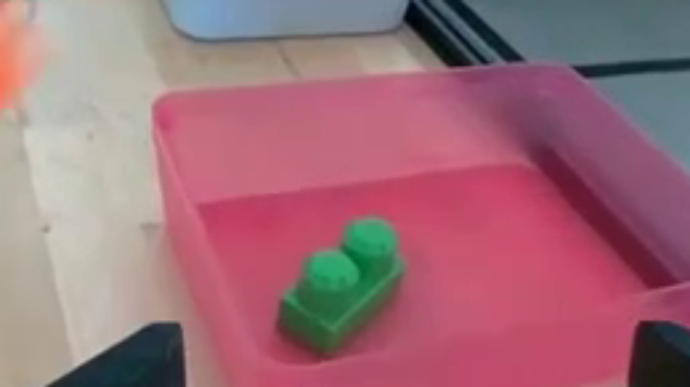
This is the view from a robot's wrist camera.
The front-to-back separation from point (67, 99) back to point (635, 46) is 2018 mm.
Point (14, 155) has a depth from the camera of 456 mm.
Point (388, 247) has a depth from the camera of 390 mm.
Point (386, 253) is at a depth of 390 mm.
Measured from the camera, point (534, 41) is 2451 mm away.
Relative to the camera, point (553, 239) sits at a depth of 471 mm.
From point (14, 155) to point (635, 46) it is 2339 mm.
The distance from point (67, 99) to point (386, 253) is 231 mm.
